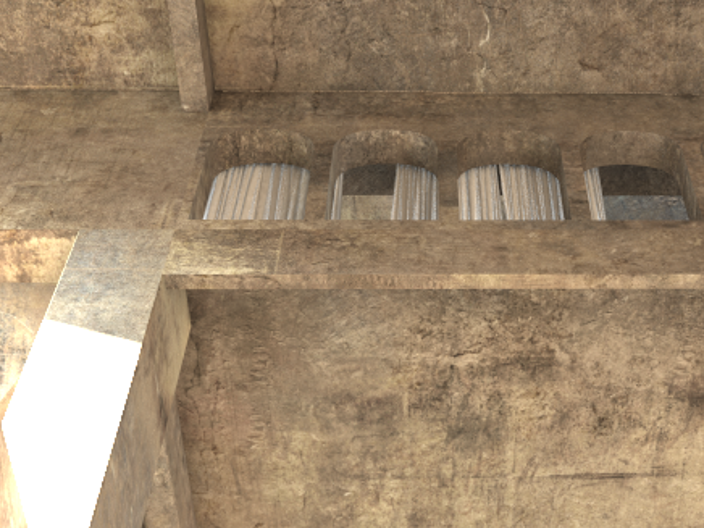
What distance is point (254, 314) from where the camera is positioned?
9.77 m

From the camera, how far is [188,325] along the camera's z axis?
9.73m

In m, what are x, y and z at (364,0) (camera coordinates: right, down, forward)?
(0.12, -1.88, 11.01)

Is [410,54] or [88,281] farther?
[410,54]

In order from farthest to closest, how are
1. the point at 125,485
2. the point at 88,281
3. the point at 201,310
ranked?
1. the point at 201,310
2. the point at 88,281
3. the point at 125,485

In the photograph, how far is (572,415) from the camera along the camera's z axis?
10.0 m

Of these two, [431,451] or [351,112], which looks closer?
[431,451]

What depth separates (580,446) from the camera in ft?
33.4

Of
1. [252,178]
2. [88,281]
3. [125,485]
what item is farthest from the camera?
[252,178]

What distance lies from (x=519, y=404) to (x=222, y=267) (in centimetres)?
238

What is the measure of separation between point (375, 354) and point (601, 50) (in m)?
3.05

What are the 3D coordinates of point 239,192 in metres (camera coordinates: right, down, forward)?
(-0.78, -0.48, 10.60)

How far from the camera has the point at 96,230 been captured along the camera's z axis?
9519 mm

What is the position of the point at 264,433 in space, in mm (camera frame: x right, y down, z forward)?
(-633, 1200, 10247)

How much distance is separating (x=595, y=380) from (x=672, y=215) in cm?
453

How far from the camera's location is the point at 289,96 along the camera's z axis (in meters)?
11.3

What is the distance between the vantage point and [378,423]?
33.3ft

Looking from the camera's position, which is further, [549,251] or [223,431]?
[223,431]

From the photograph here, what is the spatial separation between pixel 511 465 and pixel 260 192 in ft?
8.69

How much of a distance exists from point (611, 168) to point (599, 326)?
6.76ft

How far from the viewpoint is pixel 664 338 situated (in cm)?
969

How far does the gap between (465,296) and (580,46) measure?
8.29 ft

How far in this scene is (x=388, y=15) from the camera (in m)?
11.0
